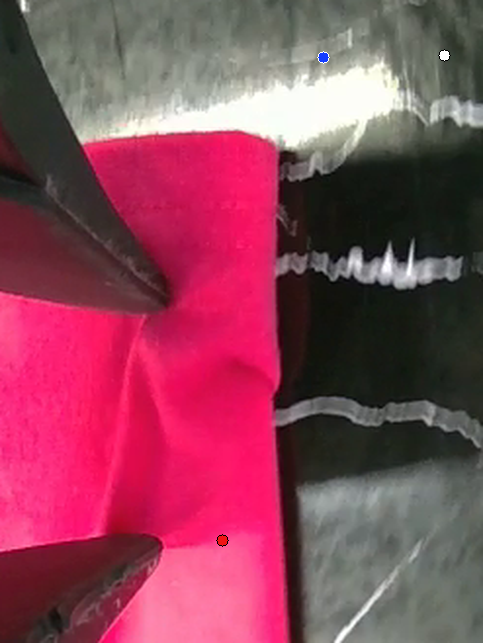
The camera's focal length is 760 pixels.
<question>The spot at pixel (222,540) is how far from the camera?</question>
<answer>14.4 centimeters</answer>
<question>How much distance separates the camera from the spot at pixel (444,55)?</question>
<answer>13.2 centimeters</answer>
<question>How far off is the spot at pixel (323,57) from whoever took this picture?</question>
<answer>14.0 centimeters</answer>
